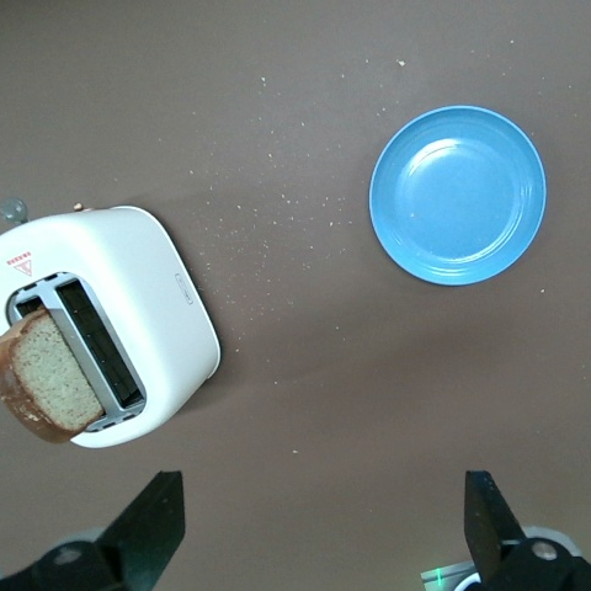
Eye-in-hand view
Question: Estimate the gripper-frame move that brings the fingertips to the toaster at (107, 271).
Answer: left by 0.213 m; up by 0.065 m; forward by 0.267 m

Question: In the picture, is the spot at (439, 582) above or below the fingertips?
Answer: below

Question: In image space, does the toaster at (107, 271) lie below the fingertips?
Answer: no

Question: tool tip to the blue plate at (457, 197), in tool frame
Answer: right by 0.126 m; up by 0.147 m; forward by 0.400 m

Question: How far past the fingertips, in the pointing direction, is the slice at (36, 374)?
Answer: roughly 0.222 m

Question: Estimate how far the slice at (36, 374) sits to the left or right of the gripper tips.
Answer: left by 0.253 m

